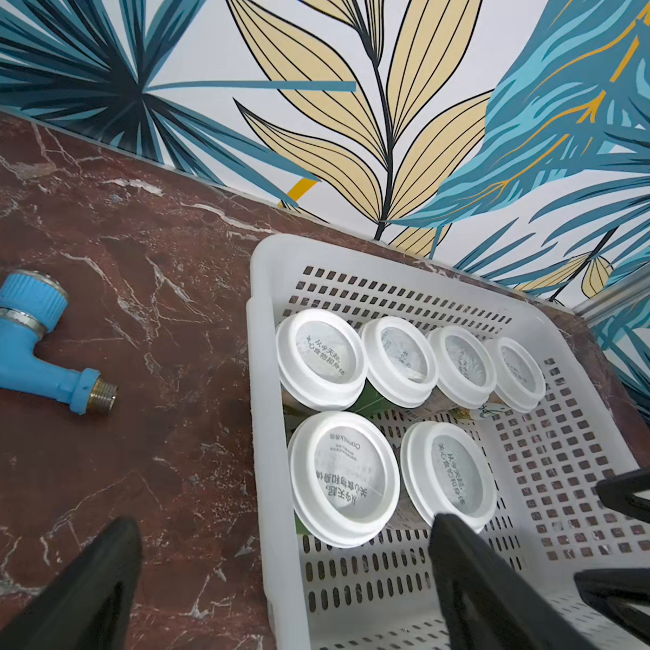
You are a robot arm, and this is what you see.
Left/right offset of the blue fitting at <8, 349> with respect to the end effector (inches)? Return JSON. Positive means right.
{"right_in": -6.6}

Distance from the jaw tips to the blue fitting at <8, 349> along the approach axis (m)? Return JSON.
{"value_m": 0.129}

